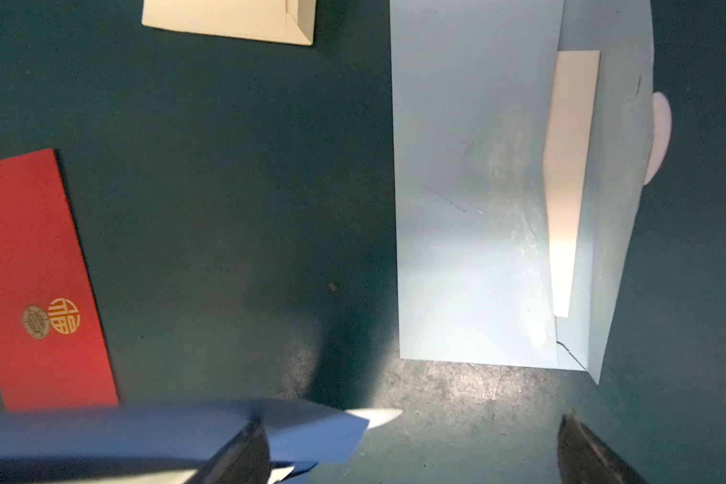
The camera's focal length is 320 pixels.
depth from camera for the red card seen at (32,261)
Answer:
about 24.1 cm
How far do I shift left or right to line up with the red card seen at (32,261)?
Answer:
left by 28.1 cm
Is the gold sticker seen at (61,309) located at the right of the gripper, in this picture?
Answer:
no
What's the forward offset of the gold sticker seen at (61,309) from the fingertips along the tool axis?
Answer:
about 13.6 cm
